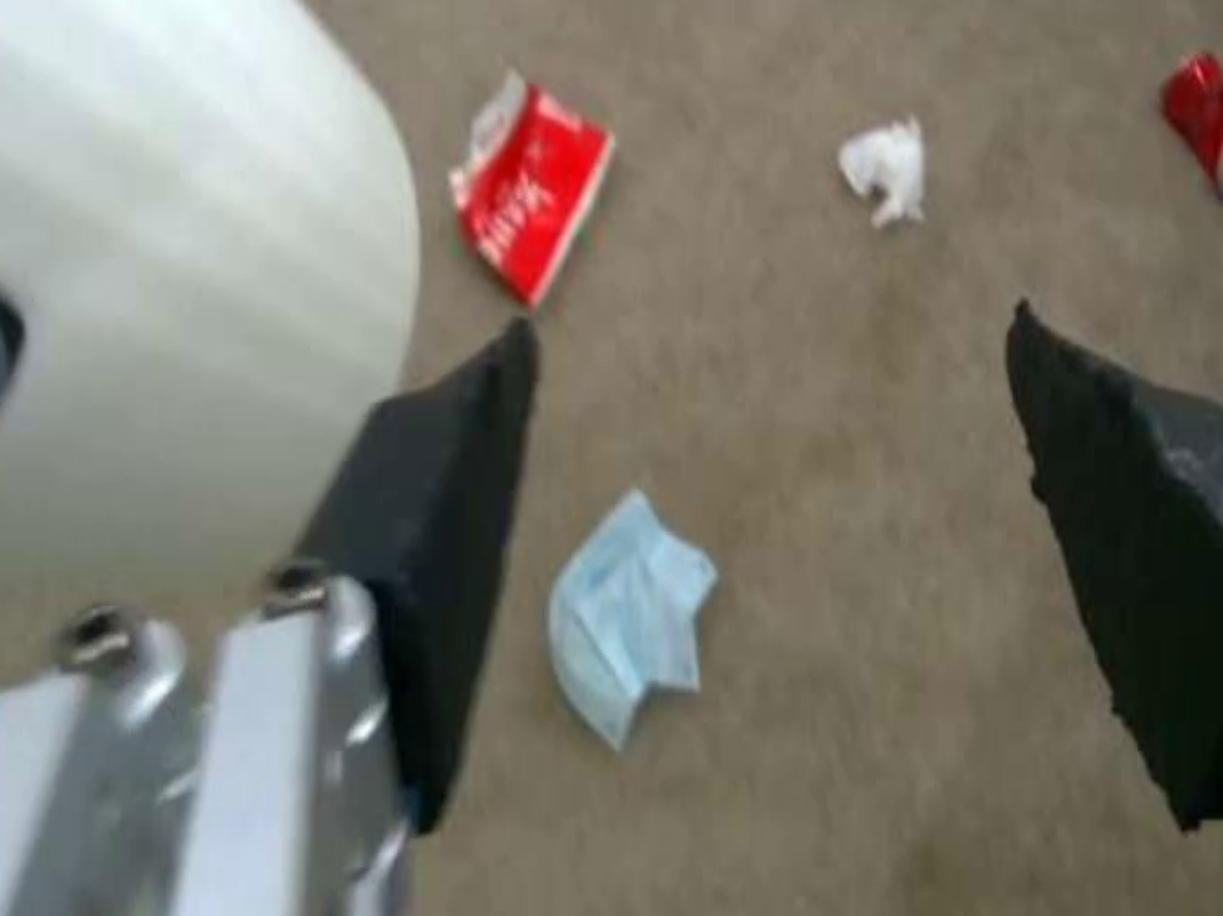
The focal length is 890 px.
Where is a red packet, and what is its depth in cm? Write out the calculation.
Location: (530, 187)
Endpoints: (483, 261), (564, 105)
Apparent size = sqrt((564 - 483)**2 + (261 - 105)**2) = 176 px
Real size ~ 14.2 cm
Distance = focal length * real size / apparent size = 890 * 14.2 / 176 = 71.8 cm
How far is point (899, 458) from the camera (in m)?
0.658
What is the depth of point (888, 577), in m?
0.605
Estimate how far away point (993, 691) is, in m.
0.570
